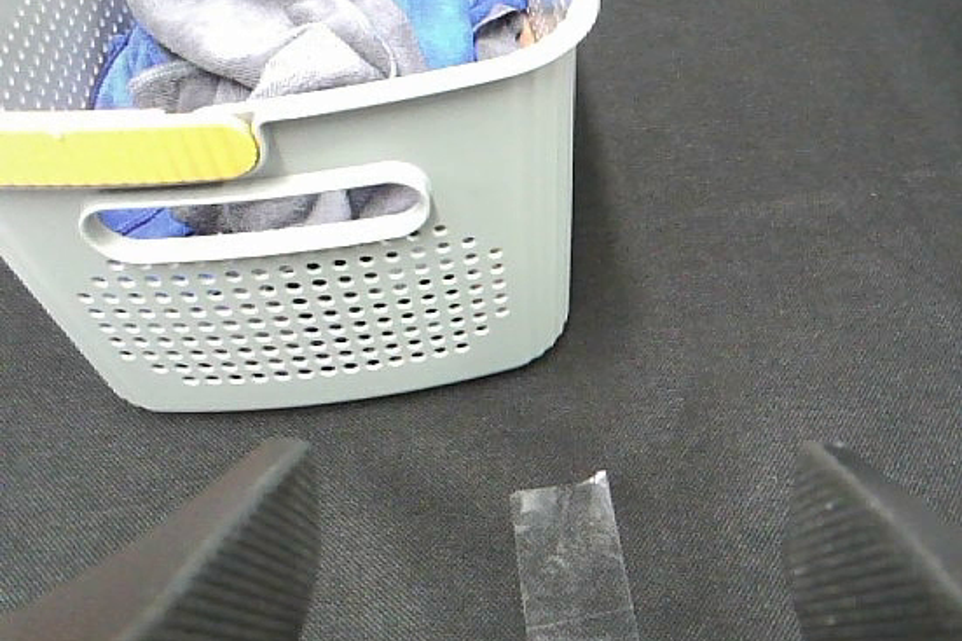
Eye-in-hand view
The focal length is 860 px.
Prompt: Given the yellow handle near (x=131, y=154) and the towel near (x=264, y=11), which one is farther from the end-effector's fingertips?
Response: The towel

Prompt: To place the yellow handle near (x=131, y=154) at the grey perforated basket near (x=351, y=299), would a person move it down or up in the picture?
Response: Down

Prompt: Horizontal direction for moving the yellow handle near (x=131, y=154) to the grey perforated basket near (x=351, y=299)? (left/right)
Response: Right

